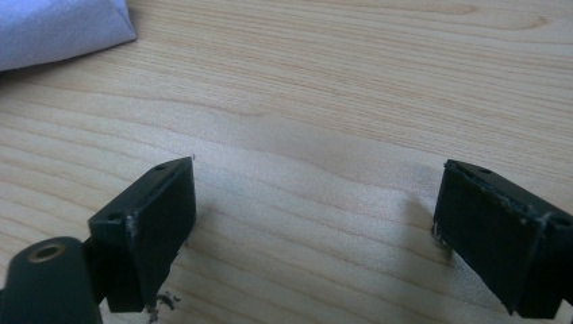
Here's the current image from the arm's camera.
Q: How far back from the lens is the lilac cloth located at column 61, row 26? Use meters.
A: 0.121 meters
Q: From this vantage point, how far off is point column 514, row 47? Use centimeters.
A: 13.9 centimeters
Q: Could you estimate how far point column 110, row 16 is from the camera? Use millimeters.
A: 131 millimeters
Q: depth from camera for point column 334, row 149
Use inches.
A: 4.5 inches
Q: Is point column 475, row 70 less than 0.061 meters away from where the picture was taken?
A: No
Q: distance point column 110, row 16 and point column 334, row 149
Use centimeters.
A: 11.6 centimeters
